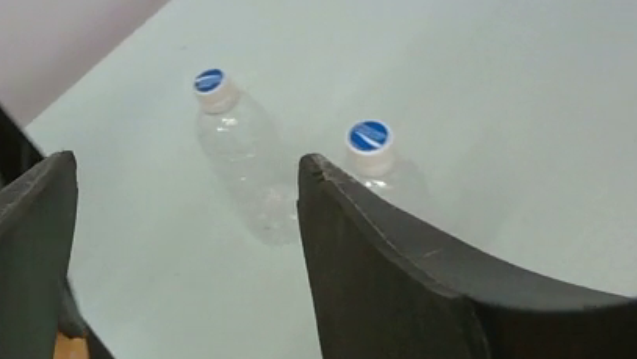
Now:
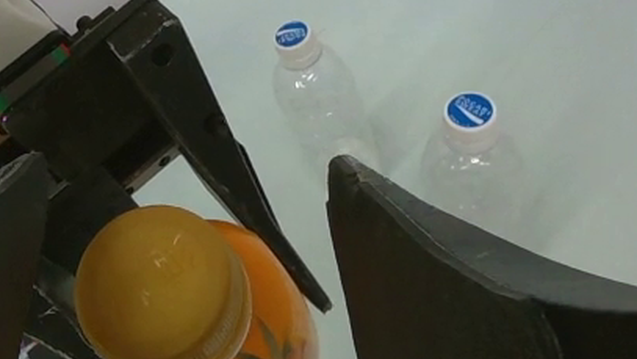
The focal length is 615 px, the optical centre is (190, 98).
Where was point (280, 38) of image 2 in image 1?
[199, 84]
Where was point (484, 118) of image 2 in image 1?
[381, 142]
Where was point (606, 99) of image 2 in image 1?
[506, 133]
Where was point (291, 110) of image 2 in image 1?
[215, 154]
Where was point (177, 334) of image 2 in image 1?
moved
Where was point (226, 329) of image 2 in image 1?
moved
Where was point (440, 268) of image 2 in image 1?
on the gripper
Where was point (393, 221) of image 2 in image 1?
on the gripper
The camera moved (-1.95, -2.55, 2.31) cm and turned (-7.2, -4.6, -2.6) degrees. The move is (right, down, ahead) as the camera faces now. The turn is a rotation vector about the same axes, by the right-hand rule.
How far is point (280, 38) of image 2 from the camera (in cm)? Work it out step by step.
In image 1: (199, 84)
Lens distortion: small
With the camera's turn undone = (199, 84) rotated by (7.2, 4.6, 2.6) degrees = (251, 7)
Parallax in y = 7 − 38 = -31 px
Pixels from centre = 7 − 98 = -91 px
Depth = (focal length × move down − pixels from centre × move ahead) ÷ parallax = (615 × (-2.55) − (-91) × 2.31) ÷ (-31) = (-1568.25 − (-210.21)) ÷ (-31) = -1358.04 ÷ (-31) = 43.8 cm
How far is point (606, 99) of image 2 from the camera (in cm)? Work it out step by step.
In image 1: (506, 133)
Lens distortion: too large to triangulate
Depth by eye ≈ 53.9 cm
